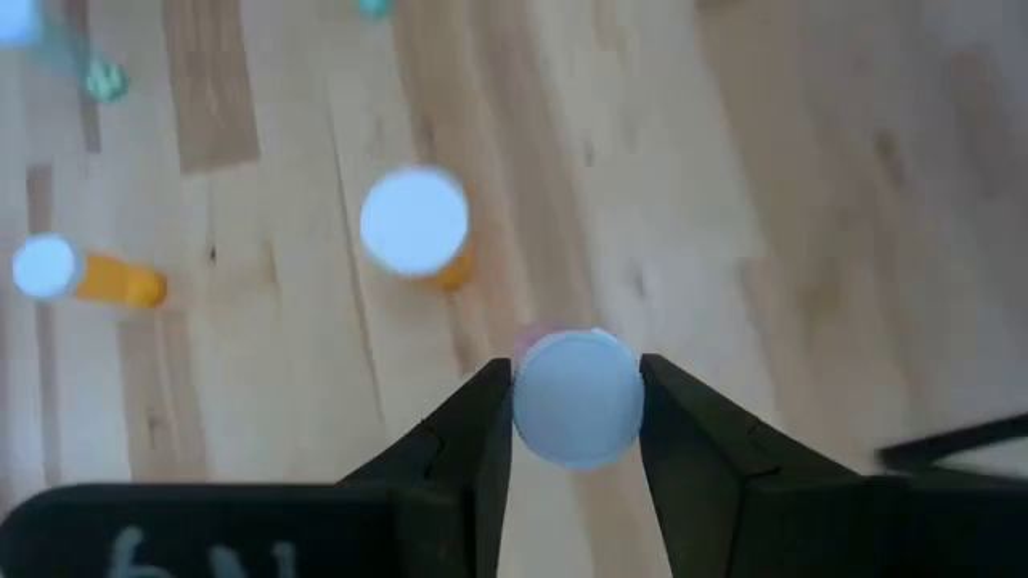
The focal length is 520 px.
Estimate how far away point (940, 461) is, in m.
0.257
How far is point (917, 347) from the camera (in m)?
0.267
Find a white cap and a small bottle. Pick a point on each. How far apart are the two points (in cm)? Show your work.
White cap: at (415, 203), depth: about 21.6 cm
Small bottle: at (58, 272), depth: about 22.0 cm
Offset across the image: about 15.6 cm
Depth offset = 22.0 - 21.6 = 0.4 cm
Total distance = sqrt(offset across the image^2 + depth offset^2) = sqrt(15.6^2 + 0.4^2) = 15.6 cm
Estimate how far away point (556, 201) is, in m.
0.285
